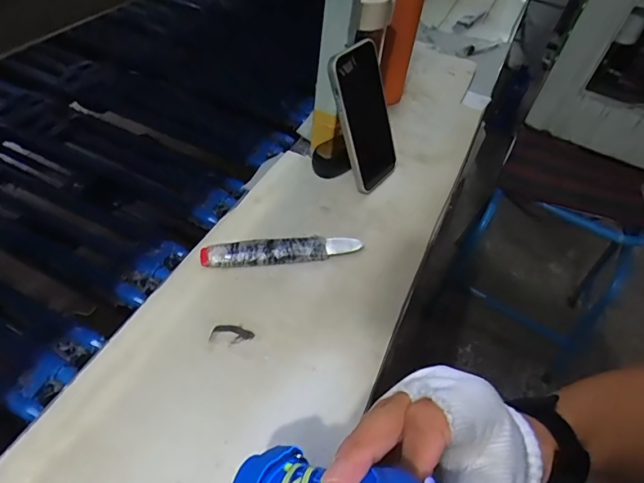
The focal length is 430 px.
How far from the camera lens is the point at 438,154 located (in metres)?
0.605

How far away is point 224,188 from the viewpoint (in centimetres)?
62.0

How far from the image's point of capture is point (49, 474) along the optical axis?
0.305m

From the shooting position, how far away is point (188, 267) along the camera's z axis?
431 millimetres

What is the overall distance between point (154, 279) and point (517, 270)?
1.523m

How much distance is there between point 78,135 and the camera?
0.678 meters

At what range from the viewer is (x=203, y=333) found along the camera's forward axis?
1.285 feet

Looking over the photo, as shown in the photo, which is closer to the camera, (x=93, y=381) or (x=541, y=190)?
(x=93, y=381)

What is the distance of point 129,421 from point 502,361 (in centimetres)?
114.9

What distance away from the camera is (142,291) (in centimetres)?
49.6

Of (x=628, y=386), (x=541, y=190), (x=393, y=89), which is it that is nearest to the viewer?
(x=628, y=386)

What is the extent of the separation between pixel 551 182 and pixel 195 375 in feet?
3.182

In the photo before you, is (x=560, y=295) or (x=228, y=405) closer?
(x=228, y=405)

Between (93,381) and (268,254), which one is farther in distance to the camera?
(268,254)

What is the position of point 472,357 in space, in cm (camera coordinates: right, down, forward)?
(42.9, 33.2, 124.0)

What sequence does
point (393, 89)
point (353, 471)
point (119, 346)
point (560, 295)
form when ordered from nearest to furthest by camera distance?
point (353, 471)
point (119, 346)
point (393, 89)
point (560, 295)

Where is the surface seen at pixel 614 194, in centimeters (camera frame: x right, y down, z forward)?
(71.8, -11.5, 106.5)

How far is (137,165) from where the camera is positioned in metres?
0.650

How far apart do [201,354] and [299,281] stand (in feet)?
0.377

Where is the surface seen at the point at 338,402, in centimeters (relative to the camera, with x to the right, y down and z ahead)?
(1.4, 13.4, 36.0)

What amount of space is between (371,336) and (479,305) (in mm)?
1153

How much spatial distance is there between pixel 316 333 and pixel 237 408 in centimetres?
9.5

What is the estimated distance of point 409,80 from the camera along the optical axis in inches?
27.85
